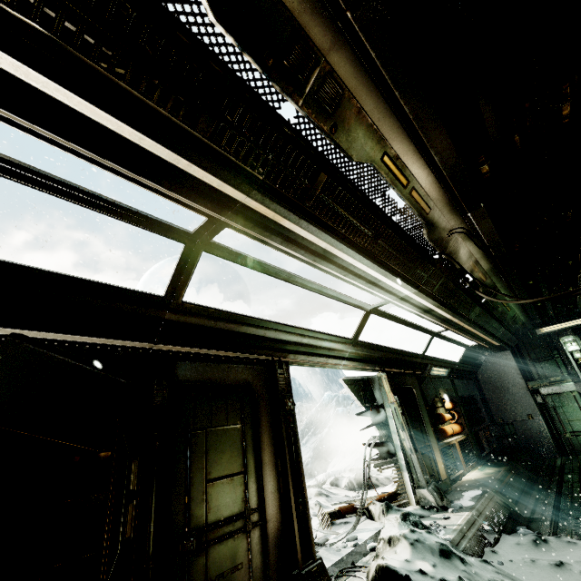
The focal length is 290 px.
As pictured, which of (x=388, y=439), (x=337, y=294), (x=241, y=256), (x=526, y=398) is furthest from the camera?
(x=526, y=398)

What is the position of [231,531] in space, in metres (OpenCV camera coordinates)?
(-0.61, 2.49, 3.00)

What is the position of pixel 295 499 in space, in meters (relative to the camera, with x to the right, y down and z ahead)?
(0.06, 2.52, 3.50)

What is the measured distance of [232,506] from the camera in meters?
3.11

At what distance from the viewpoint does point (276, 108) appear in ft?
7.39

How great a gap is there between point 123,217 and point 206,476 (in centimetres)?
268

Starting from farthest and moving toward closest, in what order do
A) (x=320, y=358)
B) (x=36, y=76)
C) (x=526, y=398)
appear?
(x=526, y=398) > (x=320, y=358) > (x=36, y=76)

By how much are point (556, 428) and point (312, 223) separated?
1397 cm

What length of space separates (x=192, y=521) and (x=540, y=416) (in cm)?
1390

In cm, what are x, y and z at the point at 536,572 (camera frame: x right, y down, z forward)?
(333, 381, 393)

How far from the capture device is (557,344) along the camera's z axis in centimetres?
1144

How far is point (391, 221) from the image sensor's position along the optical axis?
358cm

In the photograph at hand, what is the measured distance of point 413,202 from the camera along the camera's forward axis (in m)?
3.65

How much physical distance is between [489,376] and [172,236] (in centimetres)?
1457

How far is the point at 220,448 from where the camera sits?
10.7 feet

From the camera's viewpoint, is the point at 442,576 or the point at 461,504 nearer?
the point at 442,576

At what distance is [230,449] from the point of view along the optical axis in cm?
334

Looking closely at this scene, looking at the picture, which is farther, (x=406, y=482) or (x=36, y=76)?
(x=406, y=482)

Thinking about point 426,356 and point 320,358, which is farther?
point 426,356

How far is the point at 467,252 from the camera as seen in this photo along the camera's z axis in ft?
17.2

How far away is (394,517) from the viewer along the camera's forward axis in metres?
4.92

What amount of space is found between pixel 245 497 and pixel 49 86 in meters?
3.90

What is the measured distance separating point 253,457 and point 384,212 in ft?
10.9
